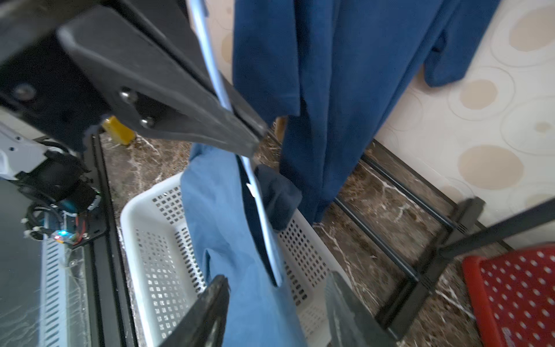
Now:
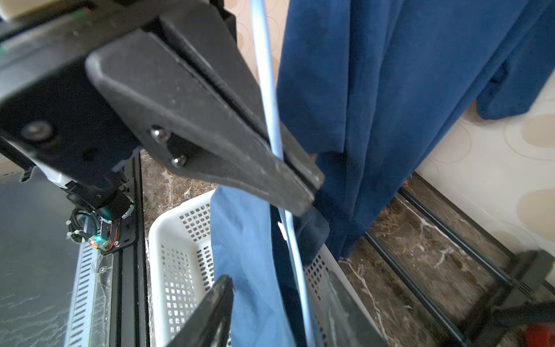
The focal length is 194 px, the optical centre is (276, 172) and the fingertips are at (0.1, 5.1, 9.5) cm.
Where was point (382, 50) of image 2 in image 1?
[331, 12]
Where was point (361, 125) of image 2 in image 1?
[319, 90]
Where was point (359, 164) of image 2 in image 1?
[322, 131]
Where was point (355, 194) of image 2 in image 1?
[322, 161]
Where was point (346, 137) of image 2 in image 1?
[302, 100]
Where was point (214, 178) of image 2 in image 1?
[179, 135]
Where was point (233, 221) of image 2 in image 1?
[206, 194]
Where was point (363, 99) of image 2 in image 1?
[318, 62]
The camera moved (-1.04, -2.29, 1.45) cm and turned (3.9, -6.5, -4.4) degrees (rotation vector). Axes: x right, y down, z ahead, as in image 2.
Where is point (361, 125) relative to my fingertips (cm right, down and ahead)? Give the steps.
In image 1: (319, 90)
Lens distortion: small, but non-square pixels can throw off triangulation
Depth ≈ 21.0 cm
Right of the camera ≈ 9.2 cm
Down from the camera ≈ -4.7 cm
Offset = (right, down, depth) - fingertips = (9.2, -4.7, 21.0) - (0.1, 5.1, 9.5) = (9.1, -9.8, 11.5) cm
Between the fingers? no
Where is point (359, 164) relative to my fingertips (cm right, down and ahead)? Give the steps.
In image 1: (322, 131)
Lens distortion: small, but non-square pixels can throw off triangulation
Depth ≈ 25.5 cm
Right of the camera ≈ 10.9 cm
Down from the camera ≈ -0.9 cm
Offset = (right, down, depth) - fingertips = (10.9, -0.9, 25.5) - (0.1, 5.1, 9.5) = (10.8, -6.0, 16.0) cm
Between the fingers? no
